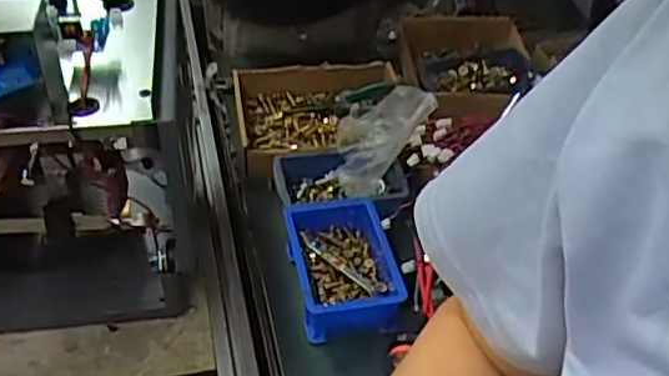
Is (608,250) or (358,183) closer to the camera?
(608,250)

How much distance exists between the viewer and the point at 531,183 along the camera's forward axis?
0.297 m

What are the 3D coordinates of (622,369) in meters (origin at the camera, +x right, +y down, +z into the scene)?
(0.095, 0.060, 0.234)

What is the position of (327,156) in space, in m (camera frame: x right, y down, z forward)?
(-0.008, -0.037, 0.849)

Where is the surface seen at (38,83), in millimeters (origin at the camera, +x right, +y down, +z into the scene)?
(-236, -83, 568)

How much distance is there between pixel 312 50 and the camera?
3.654ft

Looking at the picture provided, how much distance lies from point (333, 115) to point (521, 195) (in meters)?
0.647

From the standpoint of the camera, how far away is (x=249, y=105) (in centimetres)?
96.9

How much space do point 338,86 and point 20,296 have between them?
485 mm

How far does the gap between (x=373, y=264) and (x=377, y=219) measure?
0.182ft

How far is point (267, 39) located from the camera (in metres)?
1.027

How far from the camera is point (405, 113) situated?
2.552 feet

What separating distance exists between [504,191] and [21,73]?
418 millimetres

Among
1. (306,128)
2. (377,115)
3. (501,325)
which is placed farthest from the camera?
(306,128)

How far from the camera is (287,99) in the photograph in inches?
38.64

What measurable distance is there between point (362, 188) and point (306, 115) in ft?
0.586

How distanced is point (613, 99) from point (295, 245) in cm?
56.3

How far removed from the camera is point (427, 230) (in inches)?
14.37

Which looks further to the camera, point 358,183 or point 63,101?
point 358,183

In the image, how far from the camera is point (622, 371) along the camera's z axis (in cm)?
23.5

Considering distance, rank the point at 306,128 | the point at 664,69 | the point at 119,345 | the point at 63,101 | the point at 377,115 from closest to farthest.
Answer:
the point at 664,69 < the point at 63,101 < the point at 119,345 < the point at 377,115 < the point at 306,128

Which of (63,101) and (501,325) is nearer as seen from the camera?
(501,325)

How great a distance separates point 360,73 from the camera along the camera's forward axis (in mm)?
984
